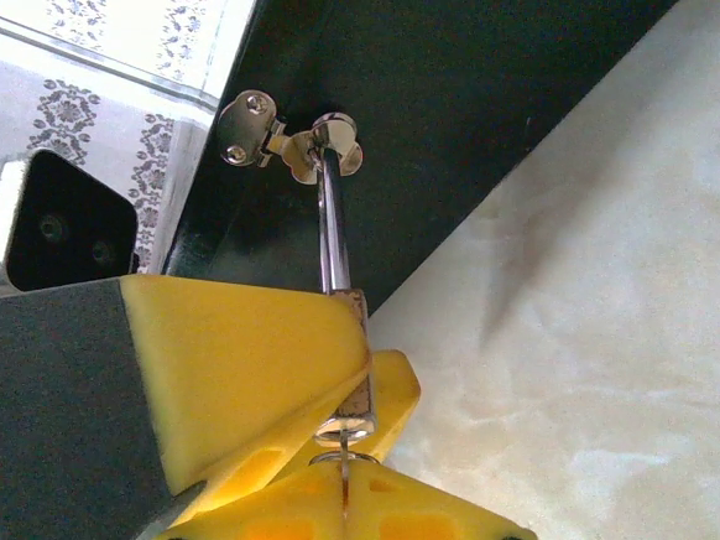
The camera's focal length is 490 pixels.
### The box at [463, 112] right of hand?
Yes.

### When the key at [355, 400] is moved to the box at [463, 112], is the motion up or down in the image?
Up.

### i'm wondering: would 10 centimetres forward leave the fingertips short of the box at [463, 112]?
No.

